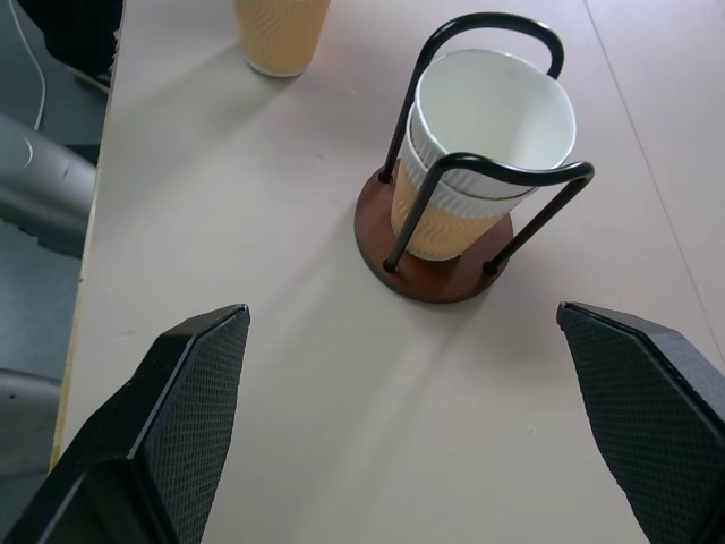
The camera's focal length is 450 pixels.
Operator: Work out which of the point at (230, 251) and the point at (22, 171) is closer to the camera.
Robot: the point at (230, 251)
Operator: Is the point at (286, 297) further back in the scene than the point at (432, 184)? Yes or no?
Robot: yes
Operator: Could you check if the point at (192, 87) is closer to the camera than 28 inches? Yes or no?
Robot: yes
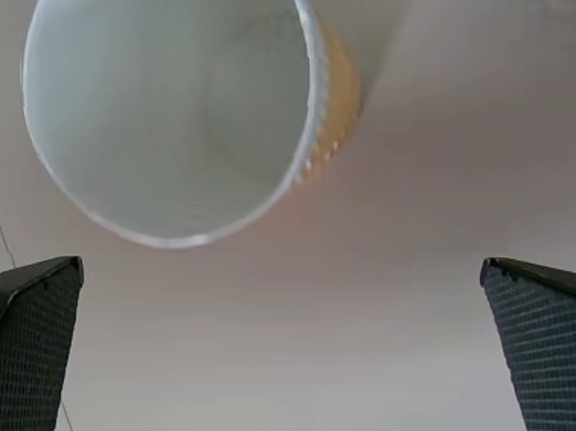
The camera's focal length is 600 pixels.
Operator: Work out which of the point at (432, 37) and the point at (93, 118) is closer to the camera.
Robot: the point at (93, 118)
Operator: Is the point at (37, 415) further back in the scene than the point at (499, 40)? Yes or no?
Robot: no
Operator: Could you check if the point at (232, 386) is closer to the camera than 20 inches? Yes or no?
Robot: yes
